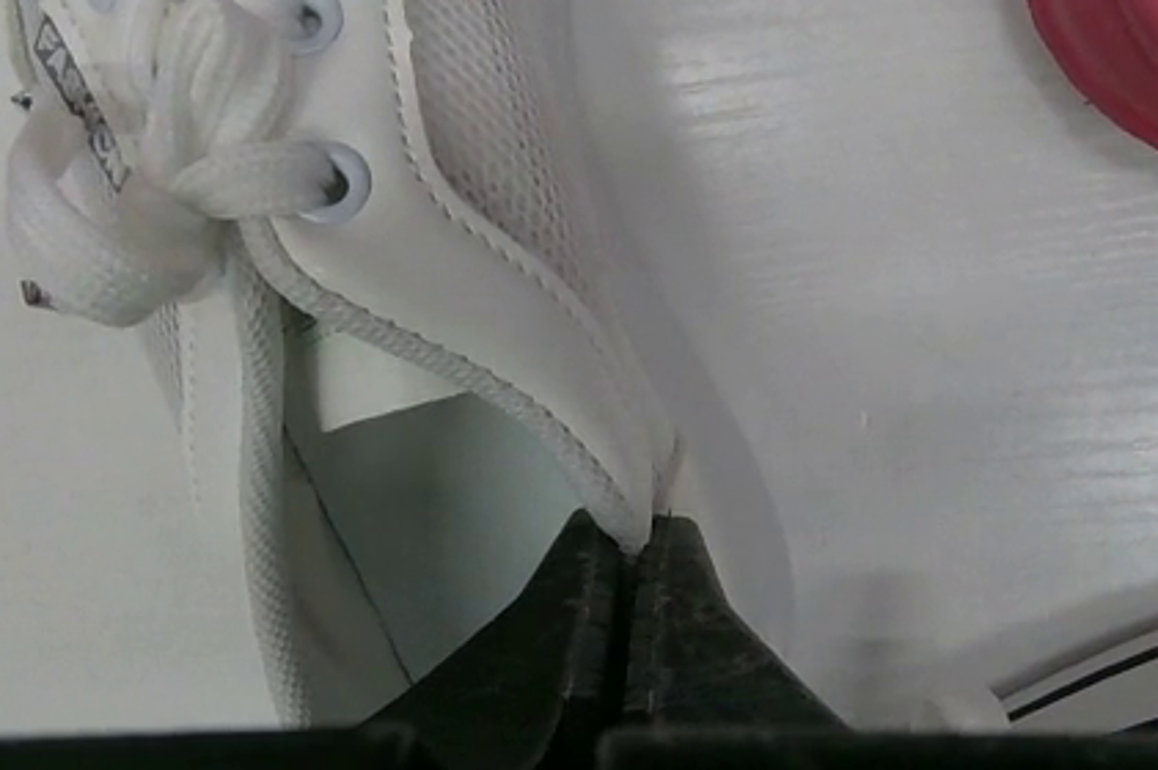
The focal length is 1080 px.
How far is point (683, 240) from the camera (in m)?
0.188
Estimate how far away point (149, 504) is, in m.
0.219
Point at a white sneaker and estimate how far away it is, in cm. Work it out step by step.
Position in the image: (295, 160)
Edge pixels: (19, 258), (567, 137)
Size in pixels = sqrt((567 - 19)^2 + (258 - 137)^2) = 561 px
True size: about 6.5 cm
Depth = focal length * true size / size in pixels = 1080 * 6.5 / 561 = 12.5 cm
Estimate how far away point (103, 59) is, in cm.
12.7
